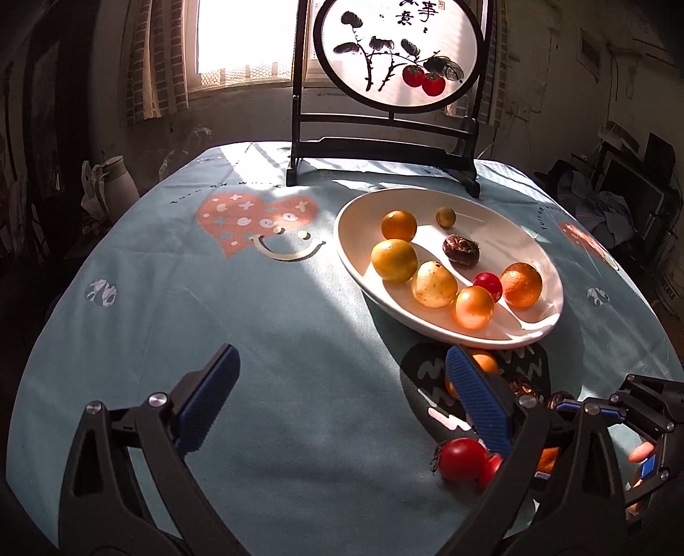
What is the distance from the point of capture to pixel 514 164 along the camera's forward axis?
3.385ft

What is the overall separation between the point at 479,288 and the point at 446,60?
0.413 meters

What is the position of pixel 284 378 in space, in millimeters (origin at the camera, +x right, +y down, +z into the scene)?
(-38, 72, 163)

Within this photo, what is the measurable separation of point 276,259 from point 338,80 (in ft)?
1.166

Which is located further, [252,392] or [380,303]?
[380,303]

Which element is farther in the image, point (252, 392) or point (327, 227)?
point (327, 227)

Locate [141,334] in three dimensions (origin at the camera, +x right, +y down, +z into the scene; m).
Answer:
(-0.166, 0.052, 0.166)

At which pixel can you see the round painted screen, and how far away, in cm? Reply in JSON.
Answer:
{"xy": [397, 56], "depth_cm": 33.5}

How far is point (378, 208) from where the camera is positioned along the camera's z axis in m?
0.316

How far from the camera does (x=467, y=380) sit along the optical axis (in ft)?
0.294

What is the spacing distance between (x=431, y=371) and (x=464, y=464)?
0.257 feet

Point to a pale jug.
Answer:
(115, 180)

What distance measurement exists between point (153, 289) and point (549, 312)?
0.373 meters

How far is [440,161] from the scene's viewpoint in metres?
0.466

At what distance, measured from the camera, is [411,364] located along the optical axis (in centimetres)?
18.0

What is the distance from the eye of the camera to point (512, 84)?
2.612 feet

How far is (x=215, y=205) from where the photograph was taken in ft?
1.012

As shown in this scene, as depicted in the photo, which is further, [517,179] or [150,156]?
[150,156]

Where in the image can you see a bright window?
[243, 38]

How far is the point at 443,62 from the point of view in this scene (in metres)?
0.326
